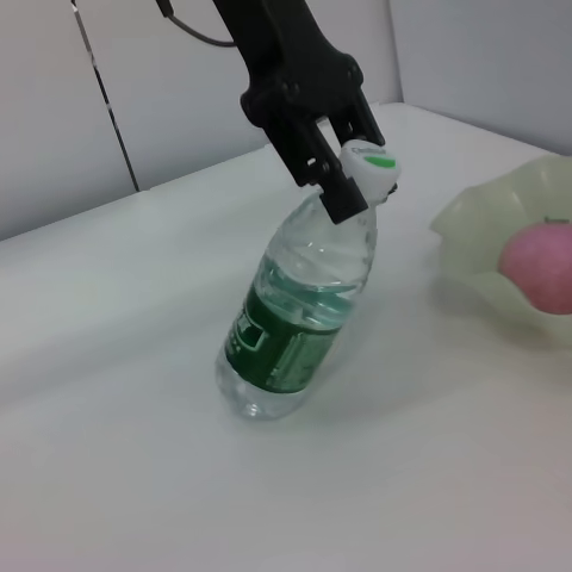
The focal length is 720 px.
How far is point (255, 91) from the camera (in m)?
0.376
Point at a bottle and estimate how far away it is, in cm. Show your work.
Position in the image: (310, 280)
Edge pixels: (262, 258), (354, 302)
Apparent size = sqrt((354 - 262)^2 + (302 - 258)^2) = 102 px
Real size: about 5.9 cm
Depth = focal length * real size / apparent size = 720 * 5.9 / 102 = 41.6 cm
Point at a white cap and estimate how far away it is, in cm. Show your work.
Position in the image: (367, 163)
Edge pixels: (351, 141), (390, 191)
Apparent size = sqrt((390 - 351)^2 + (191 - 141)^2) = 63 px
Real size: about 3.5 cm
Depth = focal length * real size / apparent size = 720 * 3.5 / 63 = 40.0 cm
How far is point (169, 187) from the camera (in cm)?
87.3
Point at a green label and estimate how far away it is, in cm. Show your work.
Position in the image: (275, 354)
Edge pixels: (232, 326), (317, 367)
Apparent size = sqrt((317 - 232)^2 + (367 - 326)^2) = 94 px
Real size: about 5.7 cm
Depth = focal length * real size / apparent size = 720 * 5.7 / 94 = 43.7 cm
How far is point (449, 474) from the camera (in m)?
0.387
